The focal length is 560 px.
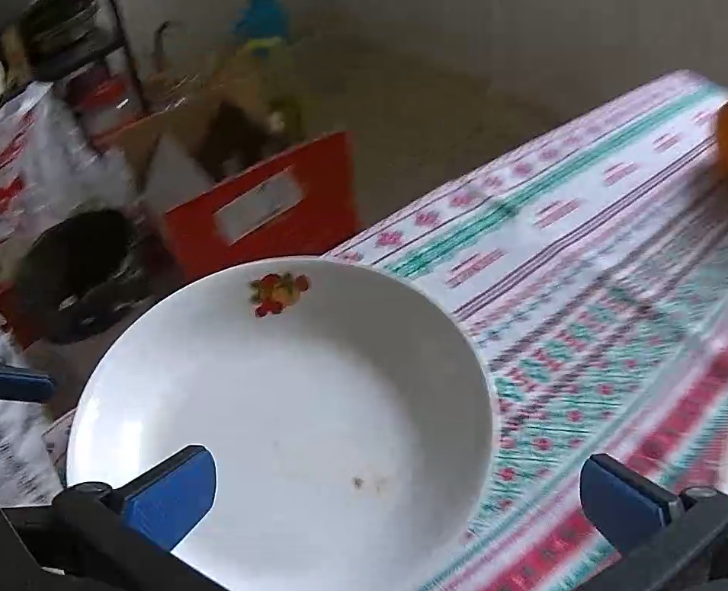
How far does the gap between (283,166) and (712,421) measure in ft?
2.224

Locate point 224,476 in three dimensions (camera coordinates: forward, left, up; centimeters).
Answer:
(23.7, 6.3, -7.9)

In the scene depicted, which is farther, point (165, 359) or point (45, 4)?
point (45, 4)

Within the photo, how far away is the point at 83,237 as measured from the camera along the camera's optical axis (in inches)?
35.94

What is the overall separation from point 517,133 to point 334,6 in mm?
760

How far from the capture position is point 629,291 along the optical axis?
28.6cm

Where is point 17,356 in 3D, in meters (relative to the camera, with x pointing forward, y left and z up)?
(0.741, 0.526, -0.085)

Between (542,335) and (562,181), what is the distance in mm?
129

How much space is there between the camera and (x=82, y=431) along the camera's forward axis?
220 mm

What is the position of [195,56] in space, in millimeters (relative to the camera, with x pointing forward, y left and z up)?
(1293, 426, 599)

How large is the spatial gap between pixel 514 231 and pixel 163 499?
268 millimetres

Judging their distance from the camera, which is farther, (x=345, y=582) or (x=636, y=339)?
(x=636, y=339)

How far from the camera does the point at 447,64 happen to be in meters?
1.421

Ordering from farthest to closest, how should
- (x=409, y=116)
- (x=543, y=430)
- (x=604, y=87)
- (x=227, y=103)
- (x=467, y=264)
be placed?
(x=409, y=116) → (x=604, y=87) → (x=227, y=103) → (x=467, y=264) → (x=543, y=430)

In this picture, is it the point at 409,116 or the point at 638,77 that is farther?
the point at 409,116

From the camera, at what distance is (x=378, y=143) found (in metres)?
1.436

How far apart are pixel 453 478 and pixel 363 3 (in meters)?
1.631

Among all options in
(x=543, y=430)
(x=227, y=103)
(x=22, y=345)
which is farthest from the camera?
(x=227, y=103)

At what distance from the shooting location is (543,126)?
4.185 feet

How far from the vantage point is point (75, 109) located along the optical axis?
124.6 cm

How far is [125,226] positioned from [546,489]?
0.832m

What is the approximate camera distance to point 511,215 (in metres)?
0.336

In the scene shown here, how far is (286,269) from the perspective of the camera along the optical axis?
0.927ft
